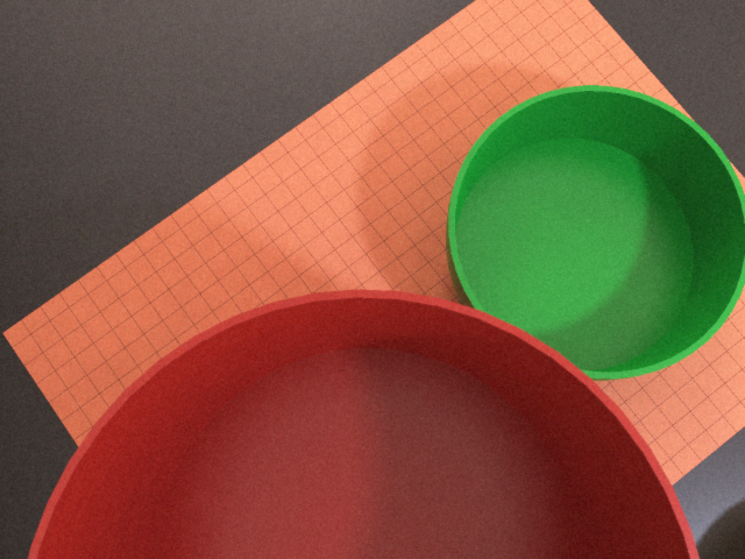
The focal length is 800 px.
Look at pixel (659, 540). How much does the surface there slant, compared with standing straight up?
0 degrees
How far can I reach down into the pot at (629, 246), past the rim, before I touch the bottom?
5 centimeters
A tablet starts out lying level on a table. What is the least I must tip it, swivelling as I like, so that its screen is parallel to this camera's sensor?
11 degrees
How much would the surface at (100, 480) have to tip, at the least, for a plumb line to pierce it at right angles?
90 degrees
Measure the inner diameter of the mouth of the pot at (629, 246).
13 centimeters
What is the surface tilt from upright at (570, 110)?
4 degrees
